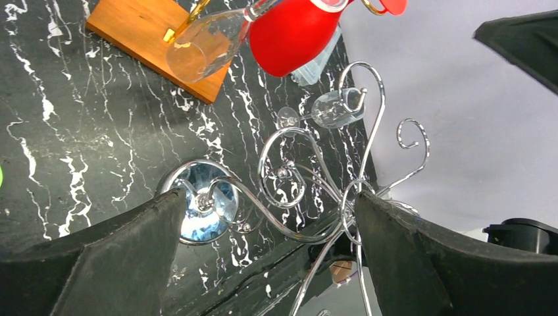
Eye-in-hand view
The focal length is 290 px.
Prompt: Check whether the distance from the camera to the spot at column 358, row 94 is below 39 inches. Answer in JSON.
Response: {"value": true}

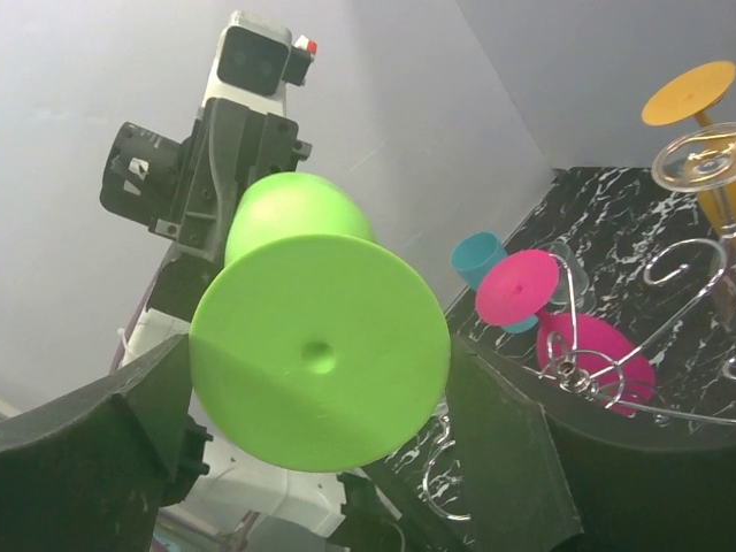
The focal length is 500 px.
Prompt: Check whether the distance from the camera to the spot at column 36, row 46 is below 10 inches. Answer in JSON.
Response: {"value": false}

